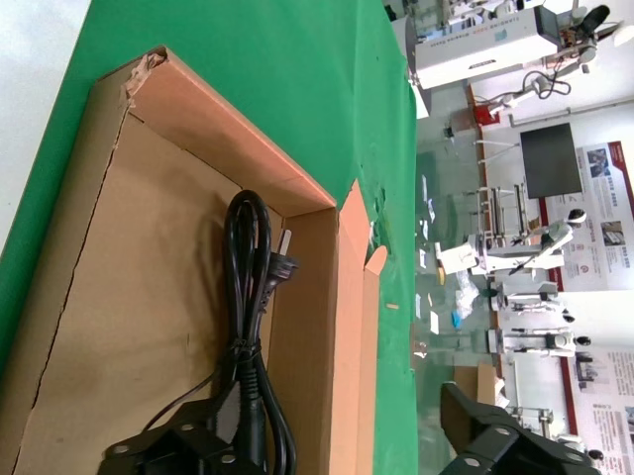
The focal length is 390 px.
> Which of the point at (592, 229) or the point at (194, 290) is the shorter distance from the camera?
The point at (194, 290) is nearer.
> What's the camera's distance to the box wall at (308, 287)? (in feet)
Somewhere near 1.0 feet.
> Distance of the point at (473, 210) relative to the box wall at (308, 287)? (in feet)
That's roughly 20.7 feet.
> Find the distance between the point at (489, 249) and the camera. (in feet)
The depth is 17.5 feet.
> Find the depth of the point at (591, 134). (in feet)
19.8 feet, roughly.
> How far away from the viewer does the point at (473, 210) sit? (in feet)
Depth: 20.0 feet.
